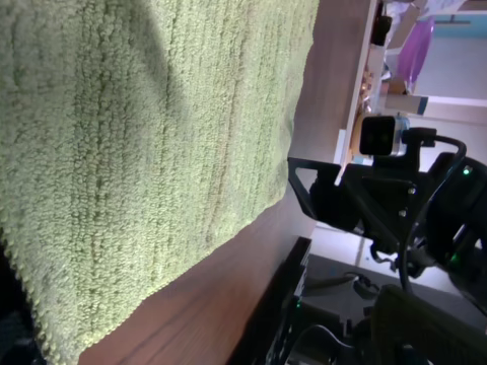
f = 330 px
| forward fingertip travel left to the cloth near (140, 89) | 4.6 centimetres |
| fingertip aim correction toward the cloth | Left 2.4 centimetres; up 5.1 centimetres |
